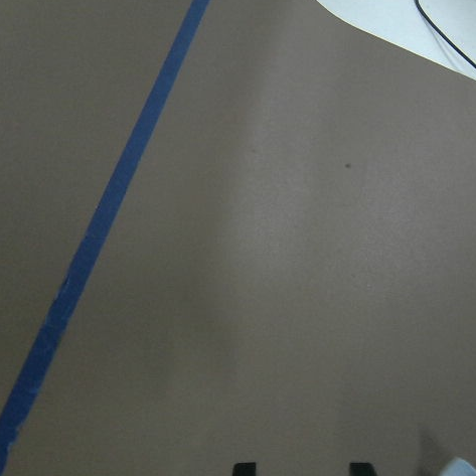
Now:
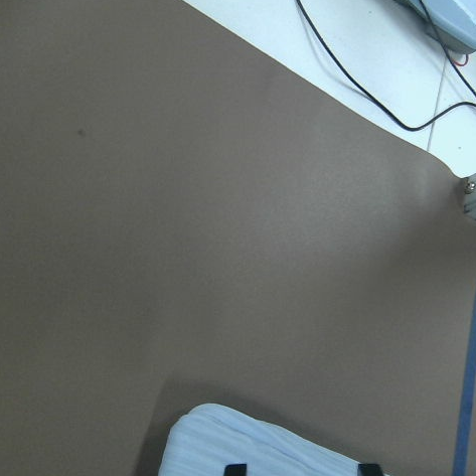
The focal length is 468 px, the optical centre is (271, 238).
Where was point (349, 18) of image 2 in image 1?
[470, 21]
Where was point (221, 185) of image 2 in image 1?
[454, 189]
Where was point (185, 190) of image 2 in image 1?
[429, 197]
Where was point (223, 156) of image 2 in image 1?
[448, 163]
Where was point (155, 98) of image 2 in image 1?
[385, 122]
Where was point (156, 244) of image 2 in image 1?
[422, 245]
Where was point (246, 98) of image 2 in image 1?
[449, 109]
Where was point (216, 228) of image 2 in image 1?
[461, 226]
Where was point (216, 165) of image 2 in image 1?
[445, 172]
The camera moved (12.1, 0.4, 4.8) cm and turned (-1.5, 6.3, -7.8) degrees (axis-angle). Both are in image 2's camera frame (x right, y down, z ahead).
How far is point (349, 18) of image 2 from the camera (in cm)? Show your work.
In image 1: (470, 21)
Lens distortion: small
With the camera's turn undone = (470, 21) rotated by (1.5, -6.3, 7.8) degrees = (441, 40)
Shift in x = 441 - 349 = 92 px
Pixels from centre = 441 - 271 = 170 px
Depth = (focal length * move right - pixels from centre * move ahead) / shift = (468 * 12.1 - 170 * 4.8) / 92 = (5662.8 - 816) / 92 = 4846.8 / 92 = 52.7 cm
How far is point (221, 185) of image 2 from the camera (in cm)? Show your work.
In image 1: (454, 189)
Lens distortion: small
With the camera's turn undone = (454, 189) rotated by (1.5, -6.3, 7.8) degrees = (403, 200)
Shift in x = 403 - 221 = 182 px
Pixels from centre = 403 - 271 = 132 px
Depth = (focal length * move right - pixels from centre * move ahead) / shift = (468 * 12.1 - 132 * 4.8) / 182 = (5662.8 - 633.6) / 182 = 5029.2 / 182 = 27.6 cm
